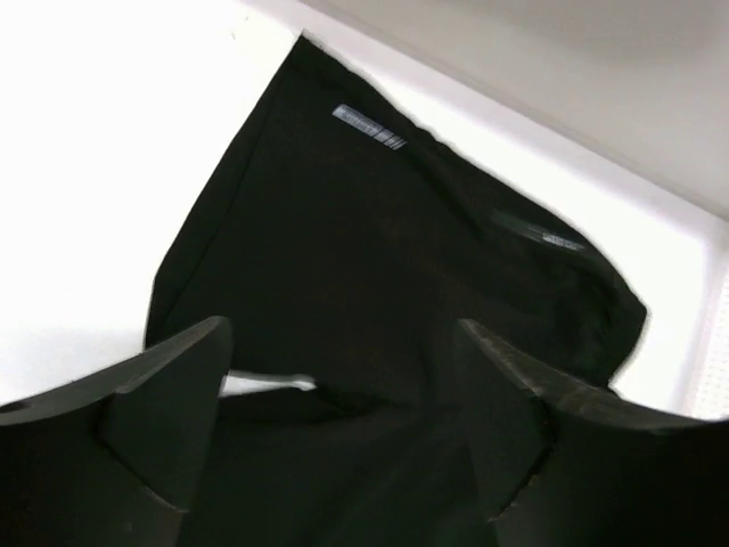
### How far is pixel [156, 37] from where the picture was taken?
13.1 inches.

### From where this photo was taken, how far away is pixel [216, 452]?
14.3 inches.

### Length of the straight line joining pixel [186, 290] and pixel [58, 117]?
6.0 inches.

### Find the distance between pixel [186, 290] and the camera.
13.9 inches.

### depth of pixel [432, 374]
16.6 inches.

